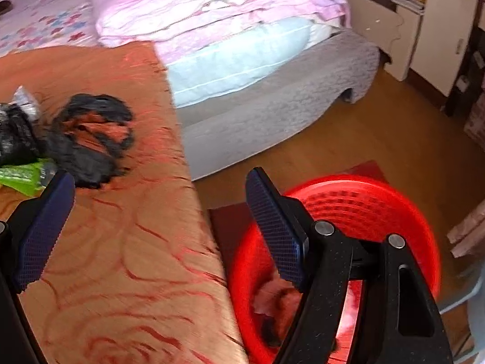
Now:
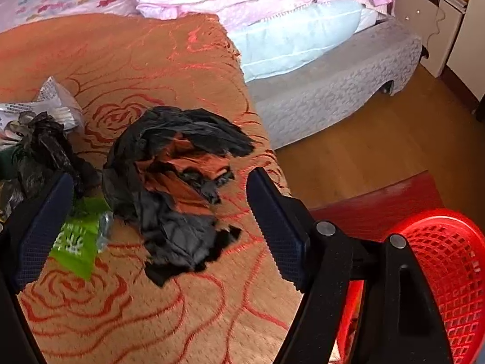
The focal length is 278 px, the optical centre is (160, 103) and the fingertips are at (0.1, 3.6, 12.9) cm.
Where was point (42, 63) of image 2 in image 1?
[18, 83]
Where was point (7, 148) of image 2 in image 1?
out of view
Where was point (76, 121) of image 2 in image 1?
[37, 114]
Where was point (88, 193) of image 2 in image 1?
[41, 155]
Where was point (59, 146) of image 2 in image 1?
[23, 123]
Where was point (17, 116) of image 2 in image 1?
out of view
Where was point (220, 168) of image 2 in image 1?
[122, 134]
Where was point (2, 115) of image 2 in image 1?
out of view
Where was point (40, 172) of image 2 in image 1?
[11, 137]
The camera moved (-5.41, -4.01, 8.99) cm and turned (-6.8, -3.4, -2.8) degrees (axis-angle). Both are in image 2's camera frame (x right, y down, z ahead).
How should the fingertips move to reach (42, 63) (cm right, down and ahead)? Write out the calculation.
In image 1: (18, 83)
Lens distortion: noticeable, but triangulation still works here
With the camera's turn undone = (18, 83) rotated by (6.8, 3.4, 2.8) degrees = (38, 44)
Parallax in y = 44 - 63 = -19 px
Pixels from centre = 44 - 103 = -59 px
Depth = (focal length * move down - pixels from centre * move ahead) / parallax = (278 * (-4.01) - (-59) * 8.99) / (-19) = (-1114.78 - (-530.41)) / (-19) = -584.37 / (-19) = 30.8 cm
Right of the camera ~ -14.0 cm
Down from the camera ~ -4.7 cm
From the fingertips = (right, down, depth) - fingertips = (-14.0, -4.7, 30.8) - (0.1, 3.6, 12.9) = (-14.1, -8.3, 17.9) cm
Is that point where the fingertips would close? no
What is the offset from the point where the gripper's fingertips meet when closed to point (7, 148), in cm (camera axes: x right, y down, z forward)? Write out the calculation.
In image 1: out of view, so can't triangulate
Depth ~ 17.0 cm
Right of the camera ~ -10.6 cm
Down from the camera ~ 3.1 cm
From the fingertips = (right, down, depth) - fingertips = (-10.6, 3.1, 17.0) - (0.1, 3.6, 12.9) = (-10.7, -0.5, 4.1) cm
Is that point where the fingertips would close? no
